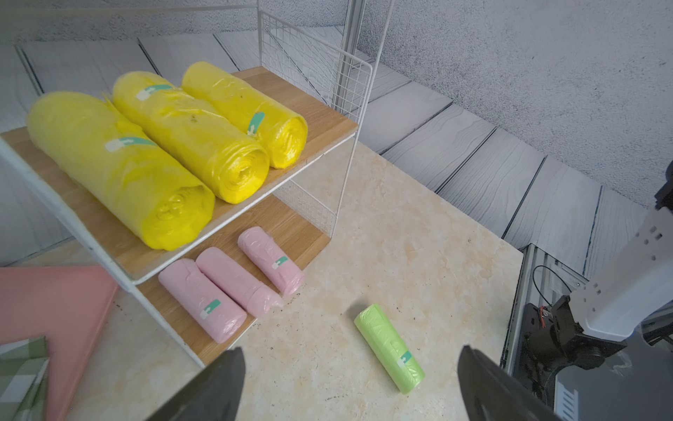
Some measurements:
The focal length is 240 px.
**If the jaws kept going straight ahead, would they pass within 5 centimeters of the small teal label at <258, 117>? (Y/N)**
N.

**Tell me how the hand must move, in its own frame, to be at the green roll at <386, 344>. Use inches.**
Right by 2.6 inches, down by 9.4 inches, forward by 7.4 inches.

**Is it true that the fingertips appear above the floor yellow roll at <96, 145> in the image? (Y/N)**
N.

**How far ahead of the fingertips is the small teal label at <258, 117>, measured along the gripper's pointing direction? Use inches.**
Approximately 6.8 inches.

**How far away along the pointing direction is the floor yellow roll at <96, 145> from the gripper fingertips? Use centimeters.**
Approximately 9.9 centimeters.

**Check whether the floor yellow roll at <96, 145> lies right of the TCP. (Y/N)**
N.

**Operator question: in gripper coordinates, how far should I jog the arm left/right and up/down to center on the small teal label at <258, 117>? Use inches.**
Left by 3.1 inches, up by 2.8 inches.

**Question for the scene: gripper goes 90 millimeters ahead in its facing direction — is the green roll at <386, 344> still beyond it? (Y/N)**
Y.

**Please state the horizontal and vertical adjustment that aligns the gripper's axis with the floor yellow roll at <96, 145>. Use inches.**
Left by 6.5 inches, up by 2.4 inches.

